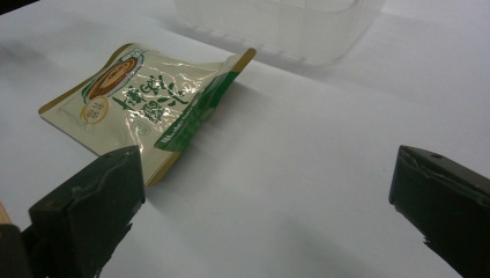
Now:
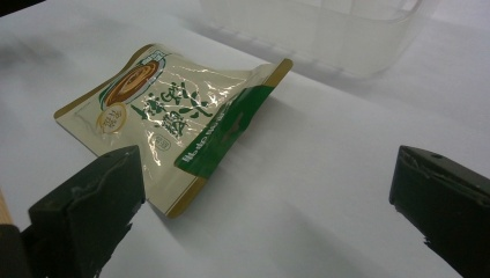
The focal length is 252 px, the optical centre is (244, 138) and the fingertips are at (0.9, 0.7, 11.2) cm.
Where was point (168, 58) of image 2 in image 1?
[146, 54]
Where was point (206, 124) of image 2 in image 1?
[182, 110]
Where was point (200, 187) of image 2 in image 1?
[176, 158]
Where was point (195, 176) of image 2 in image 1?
[172, 152]
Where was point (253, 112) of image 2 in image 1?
[220, 96]
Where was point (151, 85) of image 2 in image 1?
[131, 78]
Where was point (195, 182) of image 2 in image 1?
[172, 156]
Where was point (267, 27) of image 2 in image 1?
[236, 23]
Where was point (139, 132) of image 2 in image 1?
[120, 121]
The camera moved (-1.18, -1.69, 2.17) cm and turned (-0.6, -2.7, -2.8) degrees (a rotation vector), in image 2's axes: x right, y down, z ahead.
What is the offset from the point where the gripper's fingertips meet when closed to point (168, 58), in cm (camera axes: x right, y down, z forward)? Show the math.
Match in image 1: (146, 54)
Lens distortion: small
Corrected for the turn = (146, 54) rotated by (0.6, 2.7, 2.8) degrees = (163, 48)
Disparity in y = 48 - 58 = -10 px
Pixels from centre = 48 - 138 = -90 px
Depth = (focal length * move down - pixels from centre * move ahead) / disparity = (252 * (-1.69) - (-90) * 2.17) / (-10) = (-425.88 - (-195.3)) / (-10) = -230.58 / (-10) = 23.1 cm
Right of the camera = (x - centre x) * depth / focal length = (168 - 244) * 23.1 / 252 = -7.0 cm
Down from the camera = (y - centre y) * depth / focal length = (58 - 138) * 23.1 / 252 = -7.3 cm
From the fingertips = (right, down, depth) - fingertips = (-7.0, -7.3, 23.1) - (0.9, 0.7, 11.2) = (-7.9, -8.0, 11.9) cm
Would the fingertips close on that exact spot? no
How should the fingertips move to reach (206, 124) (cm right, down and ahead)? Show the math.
Match in image 1: (182, 110)
Lens distortion: small
Corrected for the turn = (182, 110) rotated by (0.6, 2.7, 2.8) degrees = (196, 105)
Disparity in y = 105 - 124 = -19 px
Pixels from centre = 105 - 138 = -33 px
Depth = (focal length * move down - pixels from centre * move ahead) / disparity = (252 * (-1.69) - (-33) * 2.17) / (-19) = (-425.88 - (-71.61)) / (-19) = -354.27 / (-19) = 18.6 cm
Right of the camera = (x - centre x) * depth / focal length = (206 - 244) * 18.6 / 252 = -2.8 cm
Down from the camera = (y - centre y) * depth / focal length = (124 - 138) * 18.6 / 252 = -1.0 cm
From the fingertips = (right, down, depth) - fingertips = (-2.8, -1.0, 18.6) - (0.9, 0.7, 11.2) = (-3.7, -1.7, 7.4) cm
Would the fingertips close on that exact spot? no
